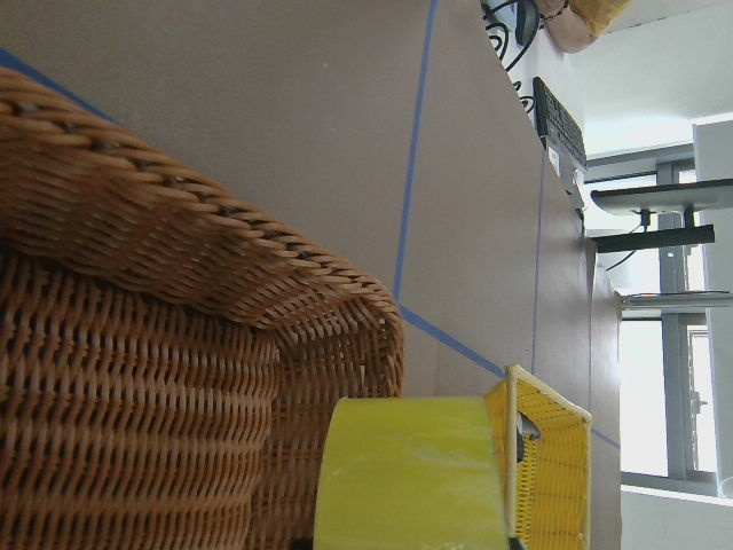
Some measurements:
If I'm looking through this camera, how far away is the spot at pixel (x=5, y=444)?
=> Roughly 7.2 inches.
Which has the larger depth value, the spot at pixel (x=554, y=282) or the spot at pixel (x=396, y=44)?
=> The spot at pixel (x=554, y=282) is farther.
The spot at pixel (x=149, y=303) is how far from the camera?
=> The depth is 9.2 inches.
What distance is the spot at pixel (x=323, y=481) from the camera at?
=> That's 5.8 inches.
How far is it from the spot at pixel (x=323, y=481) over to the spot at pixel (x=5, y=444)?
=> ~4.7 inches
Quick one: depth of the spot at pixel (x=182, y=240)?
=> Looks like 8.1 inches.
